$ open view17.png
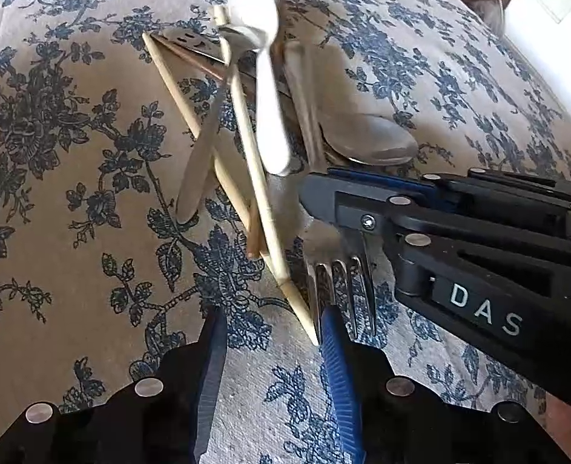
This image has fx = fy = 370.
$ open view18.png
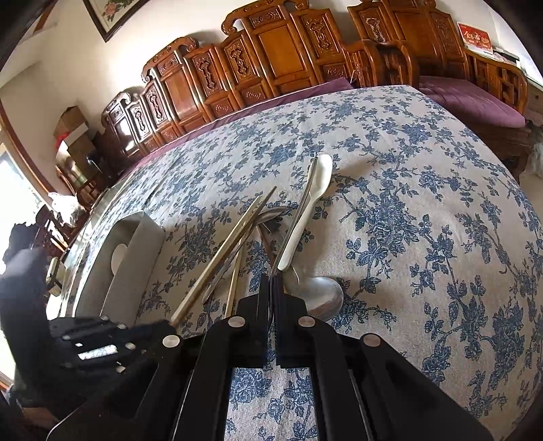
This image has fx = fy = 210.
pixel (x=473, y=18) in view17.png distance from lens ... 0.344 m
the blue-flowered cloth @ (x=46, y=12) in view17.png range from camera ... 0.181 m
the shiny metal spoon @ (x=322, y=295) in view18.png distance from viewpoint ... 0.154 m
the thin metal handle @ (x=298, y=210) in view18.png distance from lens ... 0.227 m
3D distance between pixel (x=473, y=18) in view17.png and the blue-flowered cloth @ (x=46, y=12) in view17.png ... 0.429 m
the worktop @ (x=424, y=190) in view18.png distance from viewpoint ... 0.182 m
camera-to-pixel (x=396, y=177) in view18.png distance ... 0.208 m
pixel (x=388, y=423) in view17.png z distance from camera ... 0.069 m
